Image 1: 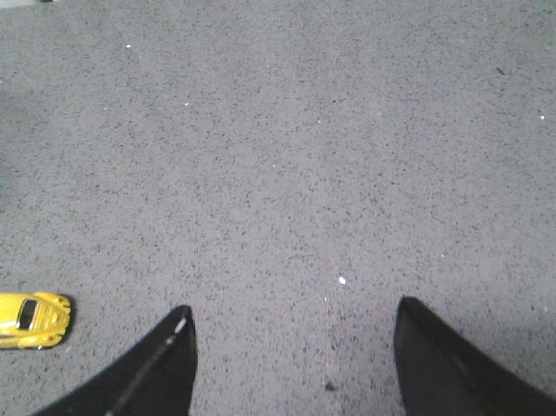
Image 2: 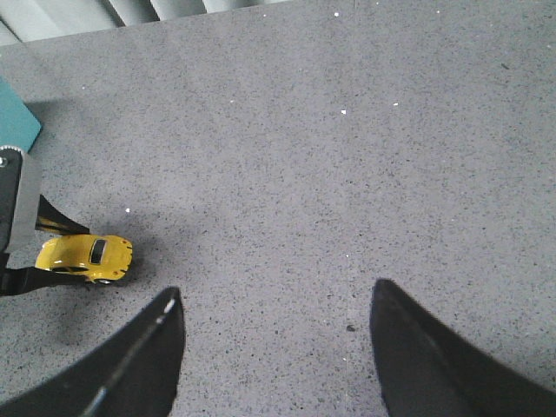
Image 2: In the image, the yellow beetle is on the left.
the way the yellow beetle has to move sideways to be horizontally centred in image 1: right.
